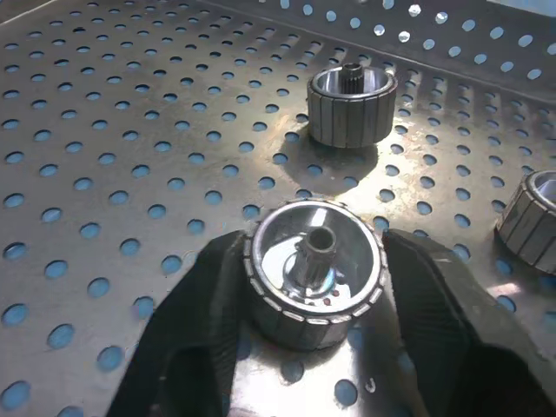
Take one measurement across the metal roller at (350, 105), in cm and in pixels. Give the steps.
Real span ≈ 3.5 cm
Edge pixels: (308, 105), (393, 105)
Span in the image = 393 - 308 = 85 px
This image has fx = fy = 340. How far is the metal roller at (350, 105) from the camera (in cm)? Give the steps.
Distance = focal length × real span / span in the image = 340 × 3.5 / 85 = 14.0 cm
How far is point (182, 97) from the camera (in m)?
0.16
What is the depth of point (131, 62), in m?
0.17
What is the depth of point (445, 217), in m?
0.13
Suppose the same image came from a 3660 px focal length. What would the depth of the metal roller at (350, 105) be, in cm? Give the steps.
Distance = focal length × real span / span in the image = 3660 × 3.5 / 85 = 150.7 cm
